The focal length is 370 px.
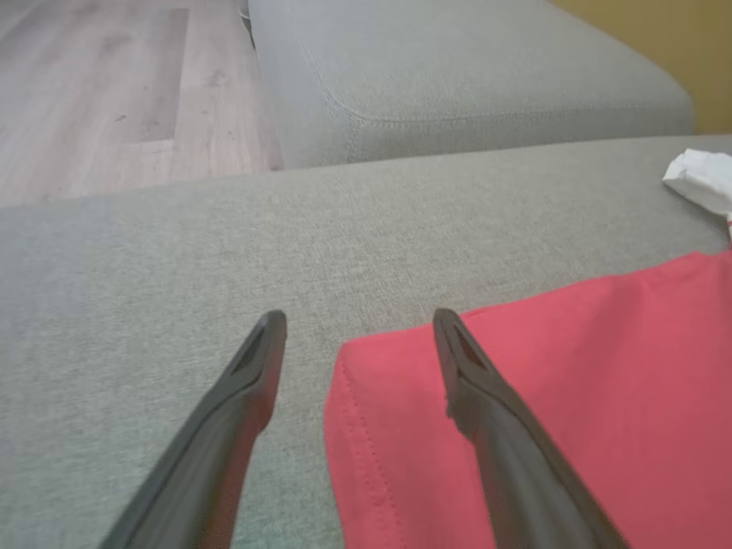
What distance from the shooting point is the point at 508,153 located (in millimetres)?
303

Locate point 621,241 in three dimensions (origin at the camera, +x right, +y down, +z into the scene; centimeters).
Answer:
(14.6, -1.9, 21.5)

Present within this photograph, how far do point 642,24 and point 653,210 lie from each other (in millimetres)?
627

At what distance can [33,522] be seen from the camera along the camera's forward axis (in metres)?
0.108

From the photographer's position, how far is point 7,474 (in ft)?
0.383

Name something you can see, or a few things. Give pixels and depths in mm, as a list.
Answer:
- hem (354,454): 118 mm

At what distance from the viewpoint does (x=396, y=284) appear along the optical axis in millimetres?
183

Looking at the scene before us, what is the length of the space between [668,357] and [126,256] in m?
0.255

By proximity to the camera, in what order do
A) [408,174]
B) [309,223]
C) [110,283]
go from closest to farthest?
[110,283]
[309,223]
[408,174]

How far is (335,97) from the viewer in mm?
438

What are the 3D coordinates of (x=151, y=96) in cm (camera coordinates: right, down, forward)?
(-64.4, -53.6, 111.6)

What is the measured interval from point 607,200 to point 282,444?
24.7 centimetres

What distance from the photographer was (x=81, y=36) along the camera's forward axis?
142.5 cm

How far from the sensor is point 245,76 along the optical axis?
48.99 inches

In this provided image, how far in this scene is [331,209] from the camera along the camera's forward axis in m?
0.230

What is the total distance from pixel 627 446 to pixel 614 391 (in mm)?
20

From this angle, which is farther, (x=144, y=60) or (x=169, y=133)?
(x=144, y=60)

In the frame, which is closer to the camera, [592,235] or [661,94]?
[592,235]
